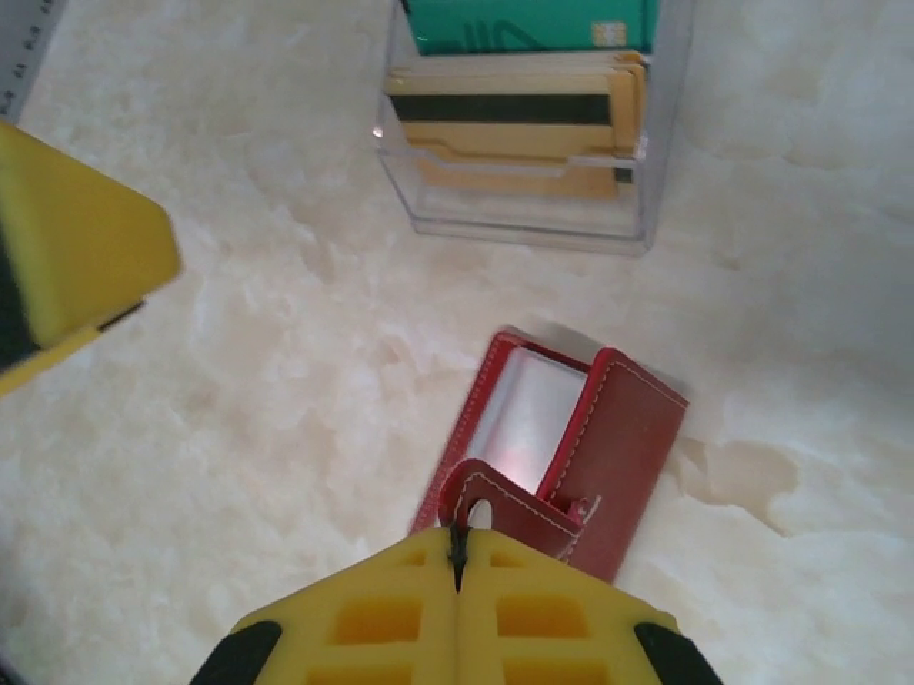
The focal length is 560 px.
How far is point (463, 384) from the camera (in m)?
0.242
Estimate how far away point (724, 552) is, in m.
0.195
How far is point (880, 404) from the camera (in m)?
0.184
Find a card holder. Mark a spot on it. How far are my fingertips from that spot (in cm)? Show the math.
Where the fingertips would meet: at (461, 560), depth ≈ 9.3 cm
Card holder: at (563, 438), depth ≈ 15.2 cm
Forward = object depth - fingertip depth = 15.2 - 9.3 = 5.9 cm
Right of the fingertips ≈ 2.8 cm
Down from the fingertips ≈ -1.1 cm
Total distance = sqrt(forward^2 + right^2 + down^2) = sqrt(5.9^2 + 2.8^2 + (-1.1)^2) = 6.6 cm
